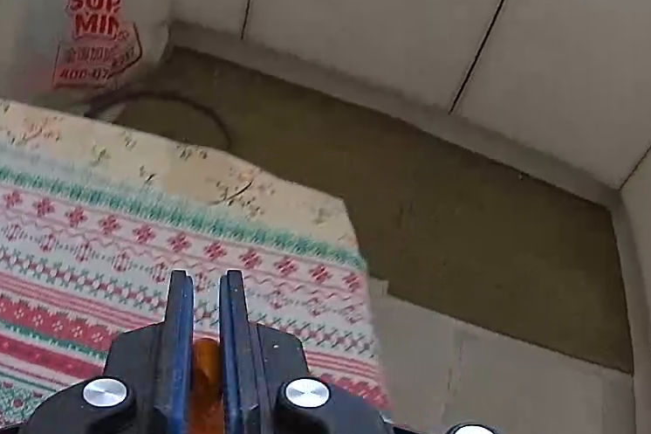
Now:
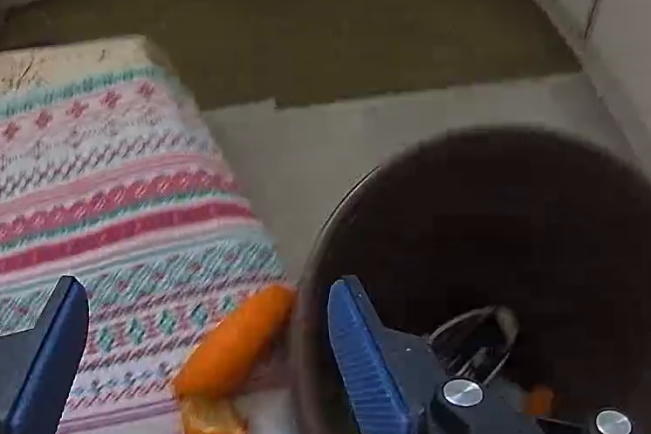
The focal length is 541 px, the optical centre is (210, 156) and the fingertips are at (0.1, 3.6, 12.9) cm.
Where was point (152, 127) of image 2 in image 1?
[349, 325]
